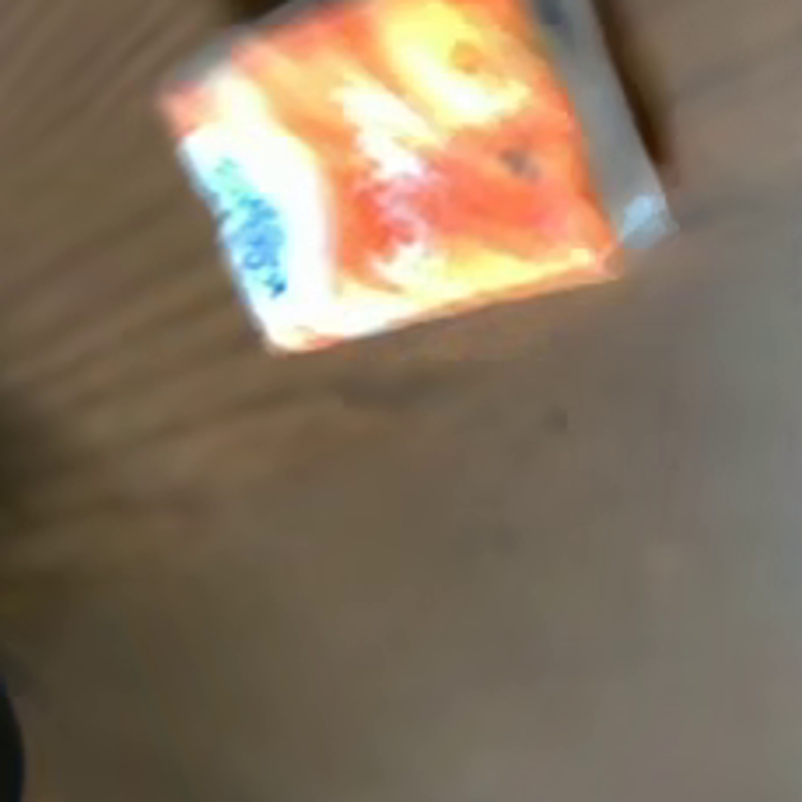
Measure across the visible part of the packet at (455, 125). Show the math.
True size ~ 7.1 cm
Edges: (210, 215), (615, 67)
Size in pixels = sqrt((615 - 210)**2 + (215 - 67)**2) = 431 px
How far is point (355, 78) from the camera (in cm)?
16.8
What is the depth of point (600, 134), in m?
0.166
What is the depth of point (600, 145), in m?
0.165
